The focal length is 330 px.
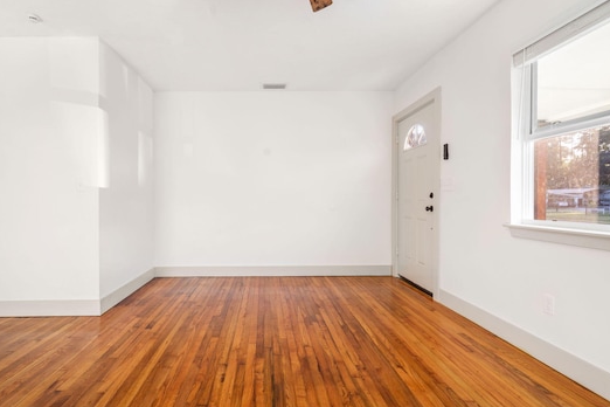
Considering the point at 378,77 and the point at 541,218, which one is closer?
the point at 541,218

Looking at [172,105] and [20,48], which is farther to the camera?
[172,105]

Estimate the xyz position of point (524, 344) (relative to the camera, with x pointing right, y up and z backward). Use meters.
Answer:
(1.53, -1.00, -2.43)

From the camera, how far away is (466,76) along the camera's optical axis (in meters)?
3.17

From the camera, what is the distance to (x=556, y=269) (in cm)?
223

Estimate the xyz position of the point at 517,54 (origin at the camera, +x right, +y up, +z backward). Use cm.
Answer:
(155, 110, -259)

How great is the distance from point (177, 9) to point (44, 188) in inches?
80.4

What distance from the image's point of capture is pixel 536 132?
8.19 ft

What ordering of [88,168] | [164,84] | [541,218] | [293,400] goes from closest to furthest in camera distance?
[293,400], [541,218], [88,168], [164,84]

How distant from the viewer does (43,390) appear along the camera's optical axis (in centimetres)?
169

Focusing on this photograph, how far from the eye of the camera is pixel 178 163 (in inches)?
180

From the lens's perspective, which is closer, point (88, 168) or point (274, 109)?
point (88, 168)

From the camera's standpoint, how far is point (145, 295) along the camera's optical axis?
142 inches

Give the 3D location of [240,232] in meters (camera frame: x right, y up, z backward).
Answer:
(-0.96, -0.42, -4.66)

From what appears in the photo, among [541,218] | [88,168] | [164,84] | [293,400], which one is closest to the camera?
[293,400]

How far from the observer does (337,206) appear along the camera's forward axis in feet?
15.7

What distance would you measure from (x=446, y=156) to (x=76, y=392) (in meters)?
3.57

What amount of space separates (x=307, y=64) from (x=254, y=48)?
2.38 feet

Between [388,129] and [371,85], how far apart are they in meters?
0.66

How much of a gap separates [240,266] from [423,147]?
288 centimetres

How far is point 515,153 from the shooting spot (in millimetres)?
2632

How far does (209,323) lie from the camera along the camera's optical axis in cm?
279

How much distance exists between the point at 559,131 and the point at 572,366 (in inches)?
57.8
